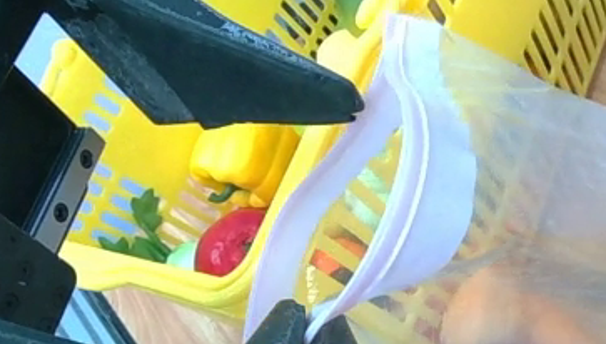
### Where along the depth axis is point (x=247, y=136), counting from the camera? Report lengths in metres. Answer in a sentence.
In camera coordinates, point (x=247, y=136) has a depth of 0.551 meters.

### what is distance of point (x=201, y=121) to the camera
Report lengths in metres. Answer in a sentence.
The z-distance from the camera to point (x=201, y=121) is 0.229 meters.

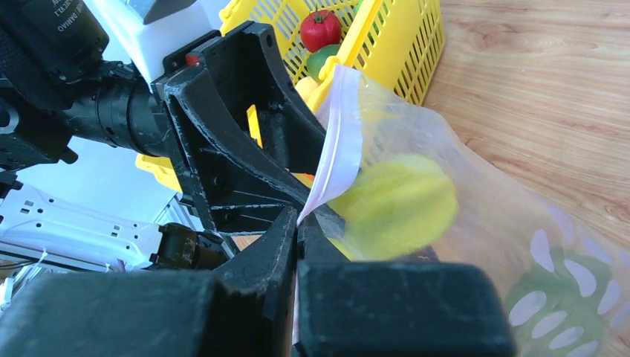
### Where along the depth axis is point (x=218, y=201), counting from the camera? Report lengths in metres. Answer in a sentence.
In camera coordinates, point (x=218, y=201) has a depth of 0.182 meters.

### what is distance of point (x=401, y=214) to the camera
Report lengths in metres. Answer in a sentence.
The z-distance from the camera to point (x=401, y=214) is 0.156 meters.

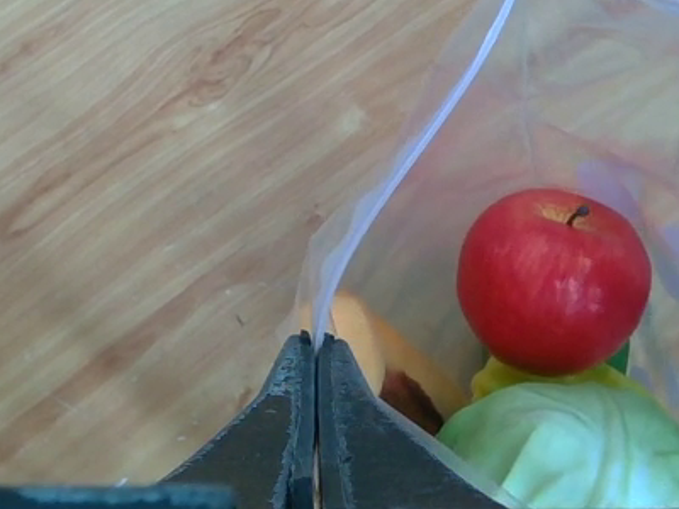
### Where along the depth axis is point (x=106, y=394), counting from the camera? Report lengths in metres. Answer in a sentence.
In camera coordinates, point (x=106, y=394) has a depth of 0.385 meters.

### what is distance of point (x=117, y=146) to the camera
Report lengths in metres. Answer in a sentence.
The z-distance from the camera to point (x=117, y=146) is 0.416 meters.

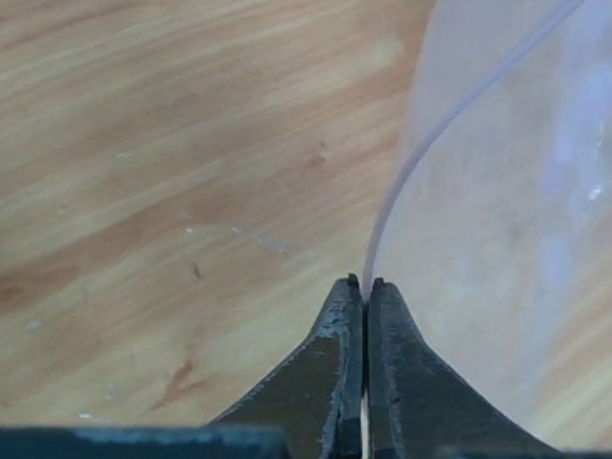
### Where along the depth axis is point (x=213, y=336), counting from the camera? Report lengths in metres. Answer in a sentence.
In camera coordinates, point (x=213, y=336) has a depth of 0.306 meters.

### what is distance of point (x=577, y=238) to the camera
Report lengths in metres. Answer in a sentence.
The z-distance from the camera to point (x=577, y=238) is 0.366 meters.

